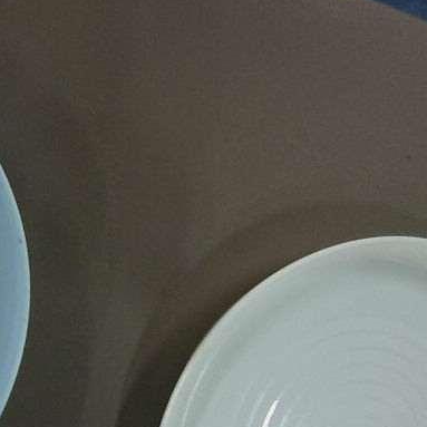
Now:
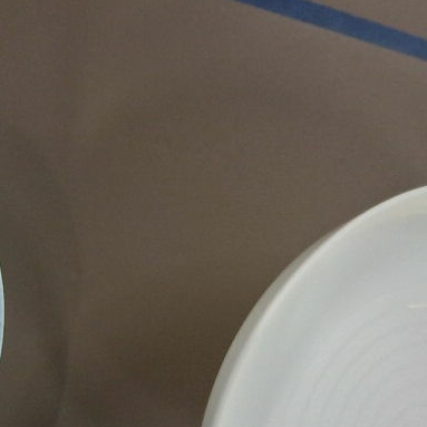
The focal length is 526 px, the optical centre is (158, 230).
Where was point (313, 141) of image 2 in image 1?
[421, 130]
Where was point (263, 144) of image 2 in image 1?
[359, 127]
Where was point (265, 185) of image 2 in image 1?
[356, 181]
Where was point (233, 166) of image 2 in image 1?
[318, 152]
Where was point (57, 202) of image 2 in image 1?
[89, 176]
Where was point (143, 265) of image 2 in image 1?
[191, 270]
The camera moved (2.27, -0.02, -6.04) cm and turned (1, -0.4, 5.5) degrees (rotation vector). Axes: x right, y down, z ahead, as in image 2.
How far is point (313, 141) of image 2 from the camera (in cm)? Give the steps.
In image 1: (421, 130)
Lens distortion: small
Corrected for the turn = (421, 130) rotated by (-1, 0.4, -5.5) degrees = (414, 114)
Shift in x = 414 − 313 = 101 px
Pixels from centre = 414 − 158 = 256 px
Depth = (focal length × move right − pixels from centre × move ahead) ÷ shift = (526 × 2.27 − 256 × (-6.04)) ÷ 101 = (1194.02 − (-1546.24)) ÷ 101 = 2740.26 ÷ 101 = 27.1 cm
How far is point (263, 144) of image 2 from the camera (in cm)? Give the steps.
In image 1: (359, 127)
Lens distortion: small
Corrected for the turn = (359, 127) rotated by (-1, 0.4, -5.5) degrees = (352, 117)
Shift in x = 352 − 263 = 89 px
Pixels from centre = 352 − 158 = 194 px
Depth = (focal length × move right − pixels from centre × move ahead) ÷ shift = (526 × 2.27 − 194 × (-6.04)) ÷ 89 = (1194.02 − (-1171.76)) ÷ 89 = 2365.78 ÷ 89 = 26.6 cm
